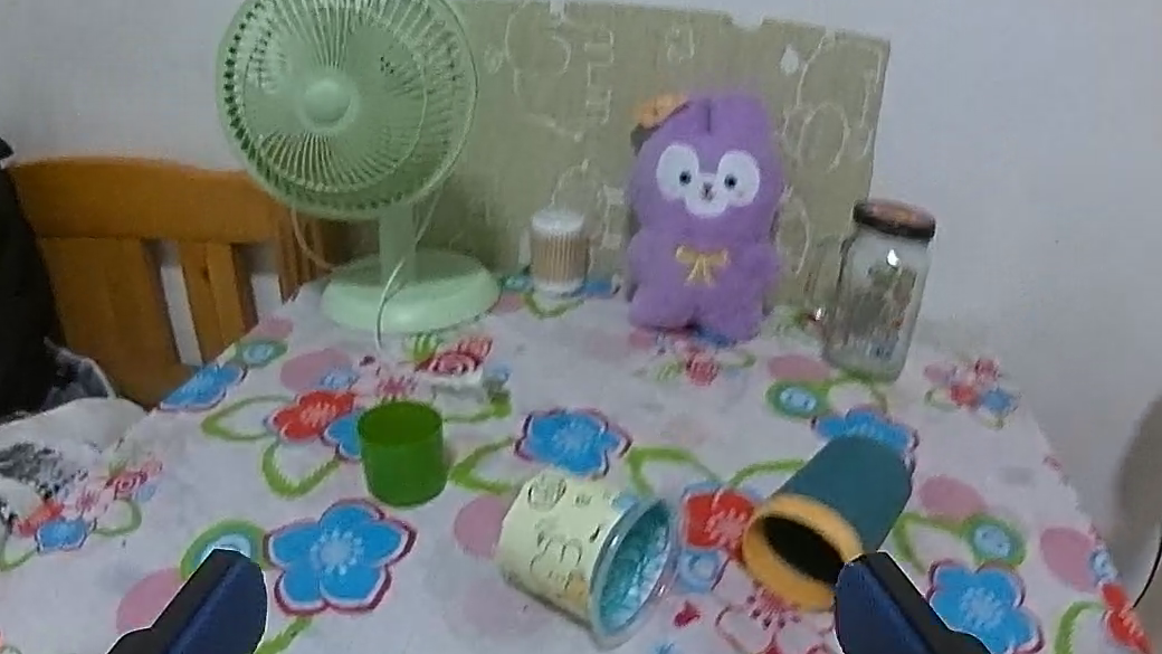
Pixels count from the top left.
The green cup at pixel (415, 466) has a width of 5cm.
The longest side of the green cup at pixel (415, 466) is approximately 7cm.
